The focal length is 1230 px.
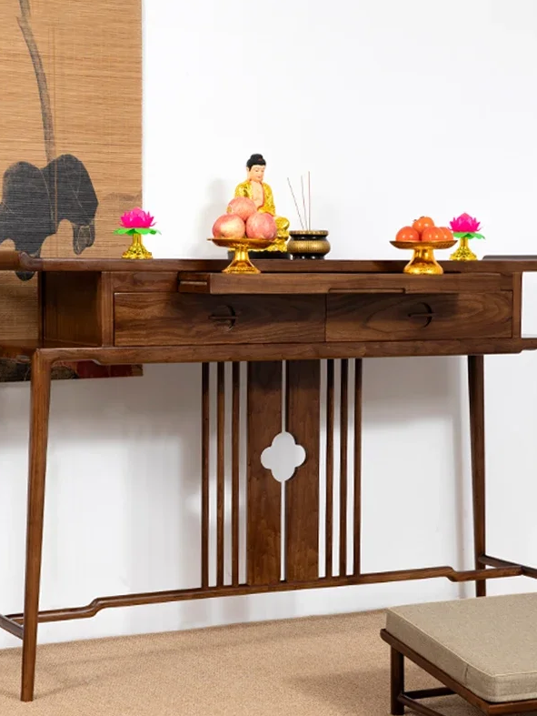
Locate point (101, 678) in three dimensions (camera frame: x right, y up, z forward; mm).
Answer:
(-405, -774, 2966)

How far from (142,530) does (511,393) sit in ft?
4.17

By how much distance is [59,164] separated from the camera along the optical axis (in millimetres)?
3156

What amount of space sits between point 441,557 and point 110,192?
1.50m

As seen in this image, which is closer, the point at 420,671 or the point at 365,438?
the point at 420,671

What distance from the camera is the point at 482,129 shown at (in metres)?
3.76

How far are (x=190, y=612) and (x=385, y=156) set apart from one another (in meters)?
1.44

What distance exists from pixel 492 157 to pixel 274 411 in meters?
1.12

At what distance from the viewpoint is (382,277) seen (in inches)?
114

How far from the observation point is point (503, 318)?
10.4 feet

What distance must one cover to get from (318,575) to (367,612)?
0.26m

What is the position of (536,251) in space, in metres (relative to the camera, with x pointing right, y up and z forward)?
(0.84, 0.33, 3.86)

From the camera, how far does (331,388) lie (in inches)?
130

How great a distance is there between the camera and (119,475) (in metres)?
3.34

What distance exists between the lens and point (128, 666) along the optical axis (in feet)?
10.1

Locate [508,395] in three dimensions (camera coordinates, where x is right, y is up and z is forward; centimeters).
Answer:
(76, -12, 387)

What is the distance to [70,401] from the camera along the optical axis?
10.7 feet

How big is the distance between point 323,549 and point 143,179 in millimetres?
1207

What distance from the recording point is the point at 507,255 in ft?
12.2

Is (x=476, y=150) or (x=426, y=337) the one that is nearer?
(x=426, y=337)

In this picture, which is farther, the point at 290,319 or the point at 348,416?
the point at 348,416
